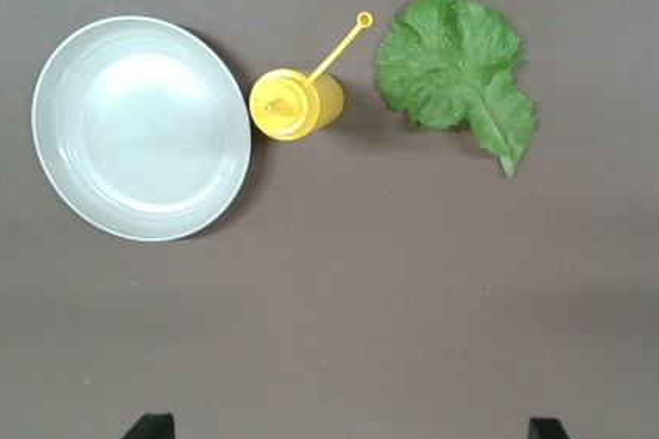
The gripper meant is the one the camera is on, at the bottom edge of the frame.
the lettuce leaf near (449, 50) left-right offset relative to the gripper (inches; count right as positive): 2
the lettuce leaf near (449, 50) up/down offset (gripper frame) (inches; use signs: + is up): 6
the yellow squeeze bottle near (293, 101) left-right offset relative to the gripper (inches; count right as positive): -2
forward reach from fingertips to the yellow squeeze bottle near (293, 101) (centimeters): 24
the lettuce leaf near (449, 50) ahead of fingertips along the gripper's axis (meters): 0.36
